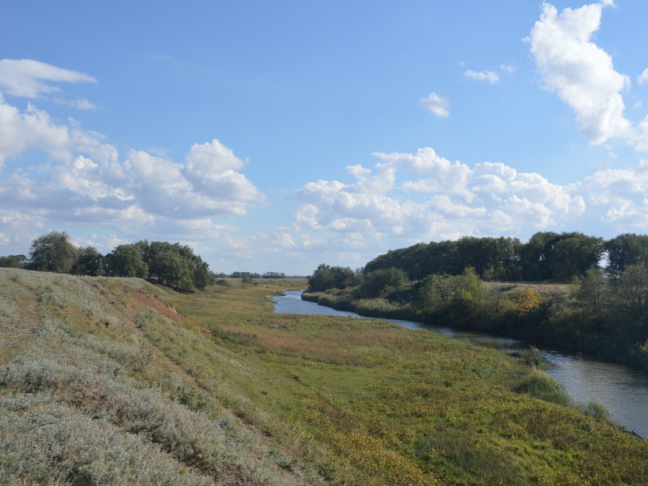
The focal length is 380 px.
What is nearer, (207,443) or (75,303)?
(207,443)

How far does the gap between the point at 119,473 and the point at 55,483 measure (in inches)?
34.3

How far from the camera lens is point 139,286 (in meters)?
36.9

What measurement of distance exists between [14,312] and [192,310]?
117 feet

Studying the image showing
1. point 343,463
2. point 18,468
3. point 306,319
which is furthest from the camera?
point 306,319

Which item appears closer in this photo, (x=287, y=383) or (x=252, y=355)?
(x=287, y=383)

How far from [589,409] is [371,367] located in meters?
13.4

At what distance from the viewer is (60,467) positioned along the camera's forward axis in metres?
5.91

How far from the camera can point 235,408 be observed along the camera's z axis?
12.6m

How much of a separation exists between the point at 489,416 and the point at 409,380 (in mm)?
7136

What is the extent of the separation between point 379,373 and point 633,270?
30.6 meters

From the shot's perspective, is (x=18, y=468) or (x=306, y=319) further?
(x=306, y=319)

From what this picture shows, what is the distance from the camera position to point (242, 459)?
831 cm

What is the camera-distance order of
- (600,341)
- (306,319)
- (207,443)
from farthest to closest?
(306,319)
(600,341)
(207,443)

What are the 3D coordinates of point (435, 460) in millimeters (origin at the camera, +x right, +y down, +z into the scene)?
(3898, 7585, 12946)

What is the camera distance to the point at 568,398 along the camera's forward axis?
21275 mm

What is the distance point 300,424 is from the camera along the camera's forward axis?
1380 centimetres

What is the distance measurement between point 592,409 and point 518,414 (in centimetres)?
490

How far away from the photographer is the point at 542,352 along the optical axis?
37.4 metres

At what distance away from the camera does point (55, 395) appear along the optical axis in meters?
8.09

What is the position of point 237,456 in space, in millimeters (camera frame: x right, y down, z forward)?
(-1921, 4761, 8458)

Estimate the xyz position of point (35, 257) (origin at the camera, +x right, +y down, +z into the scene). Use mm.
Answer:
(-50572, 2587, 68173)

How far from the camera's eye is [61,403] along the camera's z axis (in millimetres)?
7959
